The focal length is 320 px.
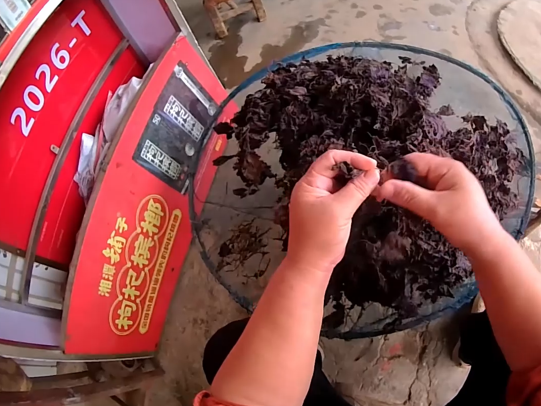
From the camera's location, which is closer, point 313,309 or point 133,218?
point 313,309

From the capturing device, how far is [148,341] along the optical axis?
2.885ft

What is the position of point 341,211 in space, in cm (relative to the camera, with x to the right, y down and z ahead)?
(6.7, 0.8, 29.3)

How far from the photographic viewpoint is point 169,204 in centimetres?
90.6

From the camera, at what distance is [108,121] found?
827 mm

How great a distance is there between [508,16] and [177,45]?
1.46m

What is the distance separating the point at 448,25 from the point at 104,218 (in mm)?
1491

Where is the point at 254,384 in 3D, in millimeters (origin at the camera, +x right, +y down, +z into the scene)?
(-31, 199, 309)

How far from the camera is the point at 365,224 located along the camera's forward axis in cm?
43.8

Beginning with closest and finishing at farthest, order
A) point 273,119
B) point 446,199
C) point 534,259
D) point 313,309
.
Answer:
point 446,199, point 313,309, point 273,119, point 534,259

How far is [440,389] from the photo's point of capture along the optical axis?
0.69 metres

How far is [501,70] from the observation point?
0.95m

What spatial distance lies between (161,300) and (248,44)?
1.07 m

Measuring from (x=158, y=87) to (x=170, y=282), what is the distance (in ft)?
1.86

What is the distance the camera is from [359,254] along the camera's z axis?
0.44m

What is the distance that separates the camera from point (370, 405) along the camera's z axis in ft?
2.44

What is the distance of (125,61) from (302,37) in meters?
0.74

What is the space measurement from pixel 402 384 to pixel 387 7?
1.53m

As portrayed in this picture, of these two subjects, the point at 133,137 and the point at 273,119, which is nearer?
the point at 273,119

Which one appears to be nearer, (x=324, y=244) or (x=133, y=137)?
(x=324, y=244)

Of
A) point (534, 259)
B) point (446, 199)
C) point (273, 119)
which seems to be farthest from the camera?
point (534, 259)

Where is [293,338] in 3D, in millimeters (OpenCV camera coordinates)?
(17, 141, 309)

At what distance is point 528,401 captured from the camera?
0.733ft
